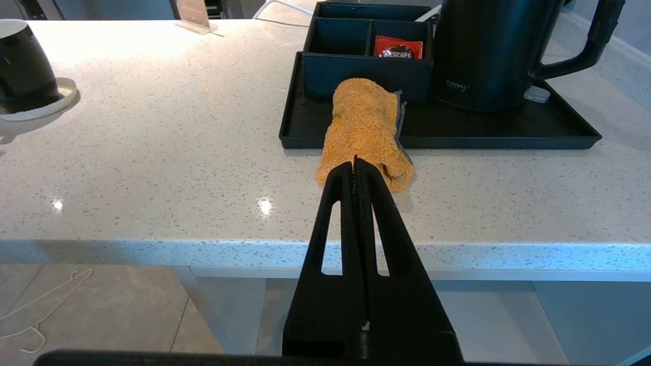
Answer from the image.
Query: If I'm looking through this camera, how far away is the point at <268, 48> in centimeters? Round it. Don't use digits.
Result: Fifty-four centimetres
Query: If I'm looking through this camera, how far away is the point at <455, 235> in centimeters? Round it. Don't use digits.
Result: Twenty-seven centimetres
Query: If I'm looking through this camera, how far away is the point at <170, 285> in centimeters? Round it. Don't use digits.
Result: One hundred eighteen centimetres
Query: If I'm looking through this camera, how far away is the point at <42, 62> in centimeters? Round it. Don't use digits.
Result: Forty-two centimetres
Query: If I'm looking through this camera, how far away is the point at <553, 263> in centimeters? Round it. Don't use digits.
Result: Twenty-eight centimetres
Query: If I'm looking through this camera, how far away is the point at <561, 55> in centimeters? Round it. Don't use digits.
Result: Fifty-one centimetres
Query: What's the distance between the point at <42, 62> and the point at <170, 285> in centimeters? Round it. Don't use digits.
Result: Ninety-five centimetres
